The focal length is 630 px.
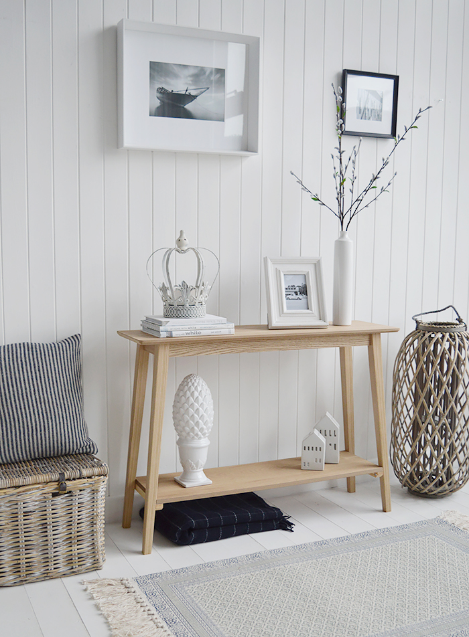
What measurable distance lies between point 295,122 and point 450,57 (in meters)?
0.92

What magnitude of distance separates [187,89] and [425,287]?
146cm

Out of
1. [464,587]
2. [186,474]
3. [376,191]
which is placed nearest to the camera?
[464,587]

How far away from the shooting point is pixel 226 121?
2.47 metres

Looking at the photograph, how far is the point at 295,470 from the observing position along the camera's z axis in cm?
251

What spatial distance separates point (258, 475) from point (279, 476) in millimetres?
81

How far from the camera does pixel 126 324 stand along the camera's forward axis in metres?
2.41

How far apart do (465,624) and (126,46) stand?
2179 mm

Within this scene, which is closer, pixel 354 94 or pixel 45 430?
pixel 45 430

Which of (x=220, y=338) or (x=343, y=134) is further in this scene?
(x=343, y=134)

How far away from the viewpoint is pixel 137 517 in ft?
8.14

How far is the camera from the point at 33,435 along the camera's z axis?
208cm

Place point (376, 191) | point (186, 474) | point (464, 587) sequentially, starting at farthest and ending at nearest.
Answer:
point (376, 191), point (186, 474), point (464, 587)

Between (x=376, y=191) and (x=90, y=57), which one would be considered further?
(x=376, y=191)

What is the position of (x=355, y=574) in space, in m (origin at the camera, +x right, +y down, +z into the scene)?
(0.39, 0.83, 2.02)

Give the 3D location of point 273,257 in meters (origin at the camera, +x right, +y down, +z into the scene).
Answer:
(0.15, -0.24, 2.47)

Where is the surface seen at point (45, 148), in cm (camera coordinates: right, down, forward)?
(-67, -60, 222)

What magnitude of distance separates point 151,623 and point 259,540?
2.07 ft

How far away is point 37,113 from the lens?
7.21 feet

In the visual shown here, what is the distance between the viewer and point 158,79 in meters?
2.34

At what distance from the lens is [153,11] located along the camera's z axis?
2322 millimetres

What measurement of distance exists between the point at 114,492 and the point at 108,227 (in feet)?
3.37

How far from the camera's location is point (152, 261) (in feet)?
7.96
